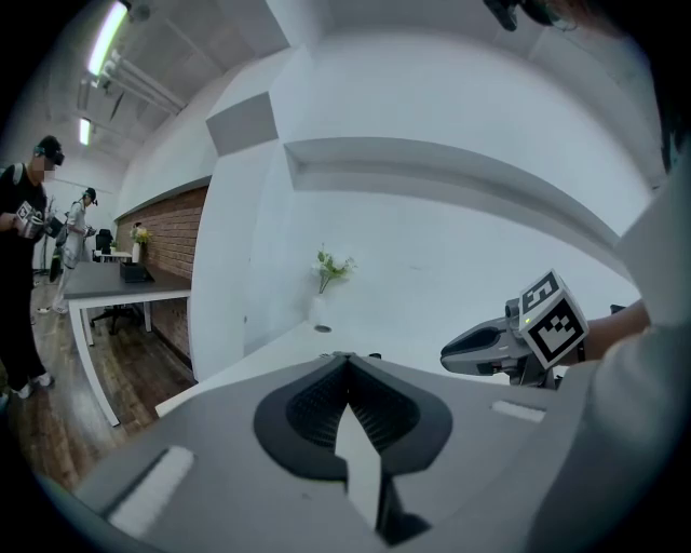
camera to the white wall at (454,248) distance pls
The depth is 22.3 inches.
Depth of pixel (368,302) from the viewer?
Roughly 25.1 inches.
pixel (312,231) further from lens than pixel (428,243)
yes
